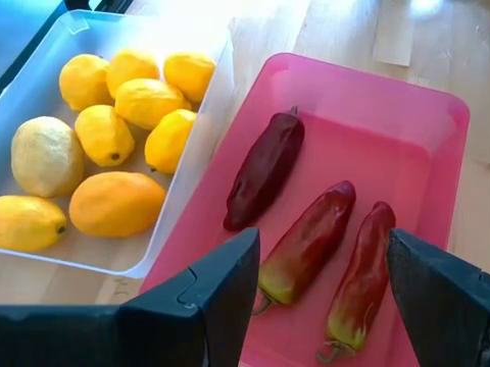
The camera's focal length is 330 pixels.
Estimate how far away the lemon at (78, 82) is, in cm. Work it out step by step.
Actual size ≈ 4.5 cm
Opposite edges: (59, 84), (105, 80)
Size in the image = √((105 − 59)² + (84 − 80)²) = 46 px
Distance = focal length × actual size ÷ size in the image = 330 × 4.5 ÷ 46 = 32.3 cm
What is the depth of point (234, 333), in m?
0.076
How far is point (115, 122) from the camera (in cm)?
31.1
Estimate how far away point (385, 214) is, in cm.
28.4
